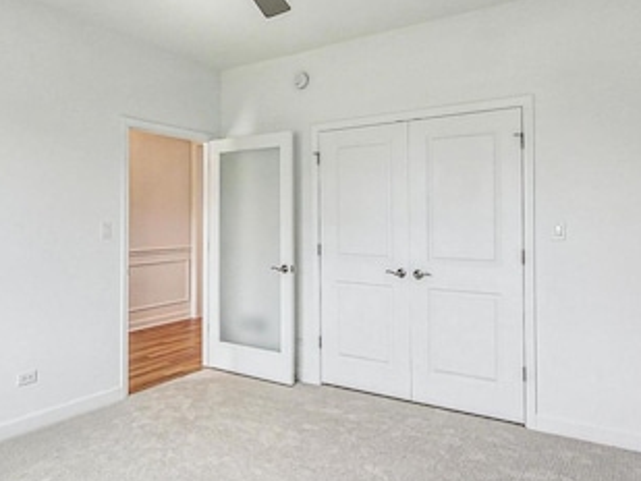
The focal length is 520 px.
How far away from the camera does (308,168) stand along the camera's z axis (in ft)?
13.8

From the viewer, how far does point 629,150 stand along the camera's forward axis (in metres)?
3.01

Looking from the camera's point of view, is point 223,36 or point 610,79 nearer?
point 610,79

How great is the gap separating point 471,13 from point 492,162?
3.33ft

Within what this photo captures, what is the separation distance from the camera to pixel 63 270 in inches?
133

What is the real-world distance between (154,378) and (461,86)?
3275 millimetres

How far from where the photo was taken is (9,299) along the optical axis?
308cm

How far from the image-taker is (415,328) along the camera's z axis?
3752mm

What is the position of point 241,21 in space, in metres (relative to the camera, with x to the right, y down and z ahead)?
(-0.55, -1.51, 3.48)

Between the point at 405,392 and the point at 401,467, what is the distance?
104cm

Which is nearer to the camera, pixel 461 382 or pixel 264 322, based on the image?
pixel 461 382

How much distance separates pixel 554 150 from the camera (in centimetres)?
322

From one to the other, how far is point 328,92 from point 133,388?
9.13 ft

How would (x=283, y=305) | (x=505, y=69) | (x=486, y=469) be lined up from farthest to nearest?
1. (x=283, y=305)
2. (x=505, y=69)
3. (x=486, y=469)

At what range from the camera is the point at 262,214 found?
4.35 meters

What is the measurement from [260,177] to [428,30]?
5.71 ft

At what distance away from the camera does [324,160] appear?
4.10 metres

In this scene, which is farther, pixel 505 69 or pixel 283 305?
pixel 283 305

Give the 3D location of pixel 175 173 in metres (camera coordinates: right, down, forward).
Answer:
(-1.94, -0.90, 6.70)

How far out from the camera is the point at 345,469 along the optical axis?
2.75 m

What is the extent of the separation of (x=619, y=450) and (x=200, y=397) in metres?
2.67

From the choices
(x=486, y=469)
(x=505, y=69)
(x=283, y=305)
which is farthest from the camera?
(x=283, y=305)

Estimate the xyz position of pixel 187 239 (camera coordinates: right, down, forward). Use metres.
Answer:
(-1.83, -0.03, 6.93)
